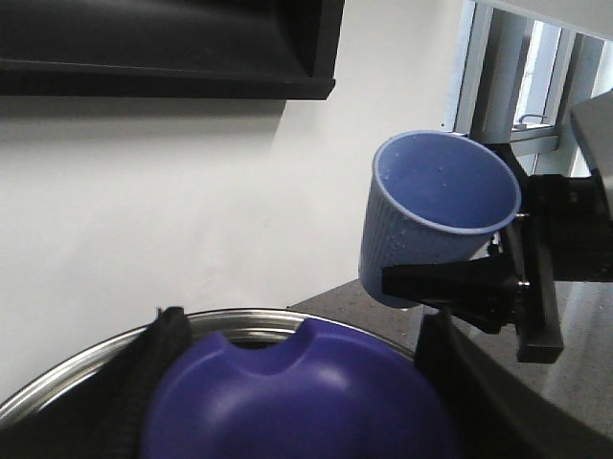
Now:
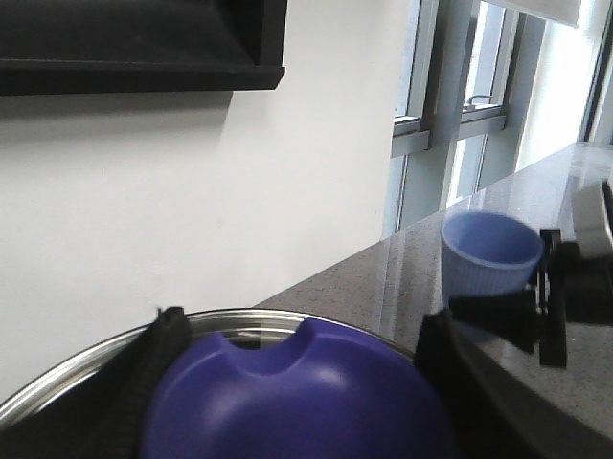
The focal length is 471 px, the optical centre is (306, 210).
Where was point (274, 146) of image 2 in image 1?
[321, 154]
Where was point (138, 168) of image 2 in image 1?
[197, 168]
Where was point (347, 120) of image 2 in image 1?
[392, 132]
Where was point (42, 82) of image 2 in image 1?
[125, 86]
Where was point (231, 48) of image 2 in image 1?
[287, 60]
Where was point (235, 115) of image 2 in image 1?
[287, 122]
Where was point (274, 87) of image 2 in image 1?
[325, 98]
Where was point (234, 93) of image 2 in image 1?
[287, 102]
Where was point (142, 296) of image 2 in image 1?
[193, 286]
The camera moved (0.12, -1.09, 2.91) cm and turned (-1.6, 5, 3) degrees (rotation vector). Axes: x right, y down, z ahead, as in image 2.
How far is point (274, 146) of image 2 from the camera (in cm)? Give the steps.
Match in image 1: (321, 154)
Lens distortion: small
Without the rotation = (321, 154) rotated by (1.6, -5, -3) degrees = (277, 141)
Parallax in y = 141 - 146 = -5 px, too small to triangulate
Depth by eye: about 59.2 cm
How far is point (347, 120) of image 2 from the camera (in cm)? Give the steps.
Match in image 1: (392, 132)
Lens distortion: small
Without the rotation = (392, 132) rotated by (1.6, -5, -3) degrees = (346, 116)
Parallax in y = 116 - 120 = -4 px, too small to triangulate
Depth by eye: about 69.9 cm
